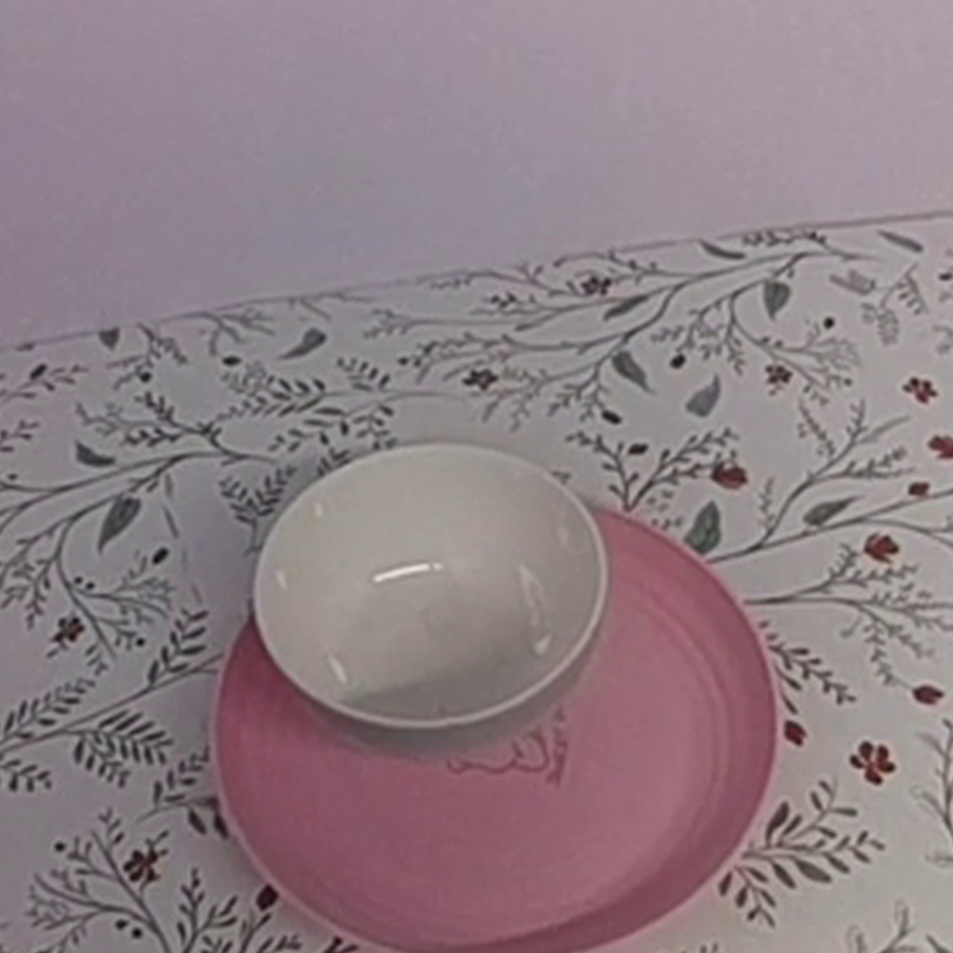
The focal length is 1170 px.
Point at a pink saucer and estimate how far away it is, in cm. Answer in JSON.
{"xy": [534, 848], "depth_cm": 37.9}
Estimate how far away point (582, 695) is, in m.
0.42
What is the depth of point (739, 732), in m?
0.41
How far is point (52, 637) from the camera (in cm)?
43.4
